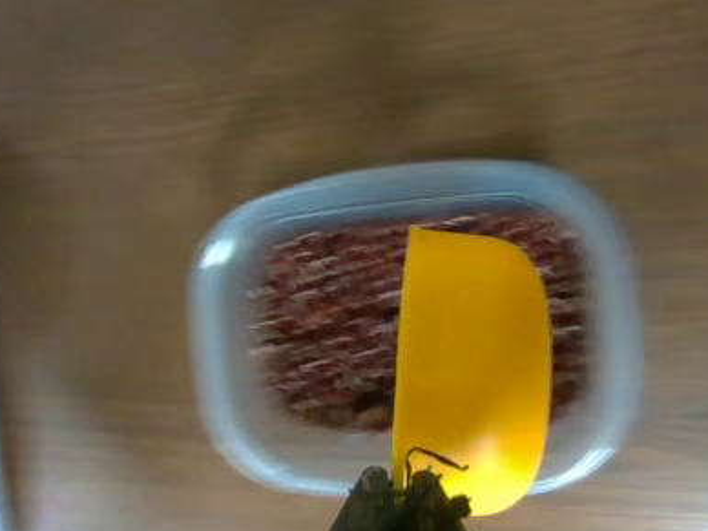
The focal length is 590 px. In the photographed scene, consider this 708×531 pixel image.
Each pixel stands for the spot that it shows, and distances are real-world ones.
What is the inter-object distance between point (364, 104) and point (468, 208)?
9.3 centimetres

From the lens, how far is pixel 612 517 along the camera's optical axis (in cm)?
25.7

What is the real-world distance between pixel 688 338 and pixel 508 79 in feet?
0.46

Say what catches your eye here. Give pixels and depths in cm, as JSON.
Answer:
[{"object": "yellow scoop", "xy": [469, 365], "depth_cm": 10.7}]

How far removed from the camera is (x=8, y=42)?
1.180 feet

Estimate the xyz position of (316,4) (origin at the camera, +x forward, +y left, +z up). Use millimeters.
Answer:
(296, 18, 128)

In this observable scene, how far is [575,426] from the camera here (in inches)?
8.27

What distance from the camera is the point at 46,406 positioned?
36.1cm

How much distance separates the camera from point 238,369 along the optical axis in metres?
0.25

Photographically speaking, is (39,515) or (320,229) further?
(39,515)

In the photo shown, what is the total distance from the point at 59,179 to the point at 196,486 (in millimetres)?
189

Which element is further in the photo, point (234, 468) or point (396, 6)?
point (234, 468)

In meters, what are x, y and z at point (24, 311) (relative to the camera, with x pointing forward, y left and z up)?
(0.364, 0.192, -0.027)

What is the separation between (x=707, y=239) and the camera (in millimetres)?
241

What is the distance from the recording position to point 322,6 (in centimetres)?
29.5

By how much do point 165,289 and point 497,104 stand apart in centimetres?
19.8

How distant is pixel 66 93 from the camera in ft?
1.14
